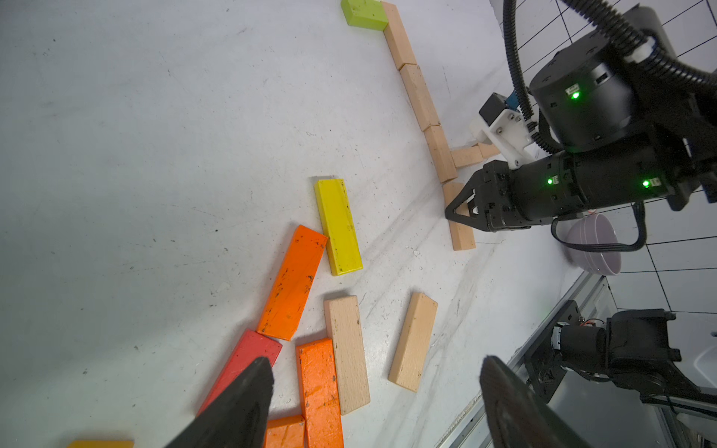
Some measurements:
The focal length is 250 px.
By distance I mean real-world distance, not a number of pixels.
How far would I have to move to get from the spot at [469, 300] to the spot at [70, 102] in a straight line?
Best guess: 41.5 cm.
Can you tell how far the spot at [471, 190] is from the camera?
The spot at [471, 190] sits about 29.6 cm away.
Say how much deeper the spot at [70, 102] sits than the spot at [253, 409].
Roughly 9.2 cm.
Estimate depth: the spot at [469, 300].
33.9 cm.
What's the depth to the spot at [615, 71]?
It's about 15.6 cm away.
Give an estimate of the distance between the spot at [615, 71] and the spot at [471, 190].
Looks like 15.3 cm.
Give me the depth of the spot at [156, 83].
About 20.2 cm.
Can you tell how far the spot at [276, 255] is from the camera?
Close to 22.3 cm.
